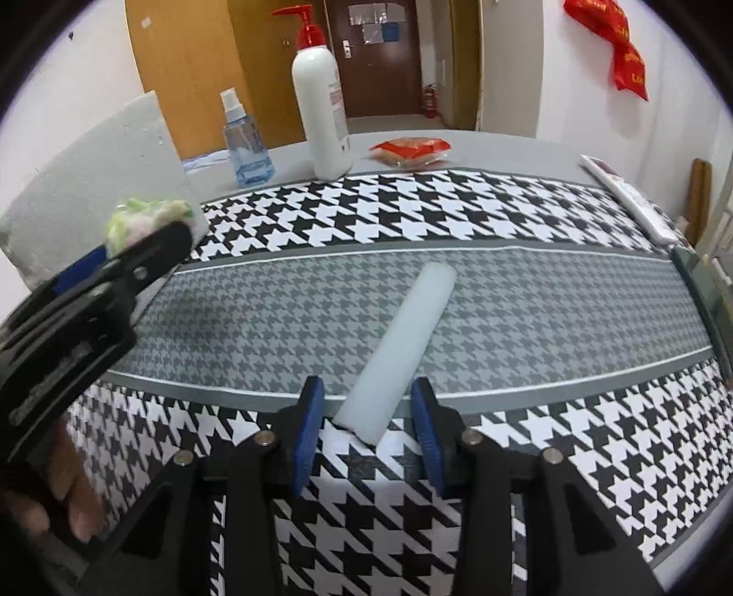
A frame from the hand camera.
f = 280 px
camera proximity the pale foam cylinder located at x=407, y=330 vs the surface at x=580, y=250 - the pale foam cylinder located at x=407, y=330
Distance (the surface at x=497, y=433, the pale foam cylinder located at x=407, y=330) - 69 mm
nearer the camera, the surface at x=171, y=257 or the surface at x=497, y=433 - the surface at x=171, y=257
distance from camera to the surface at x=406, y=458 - 111 mm
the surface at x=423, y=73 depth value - 2463 mm
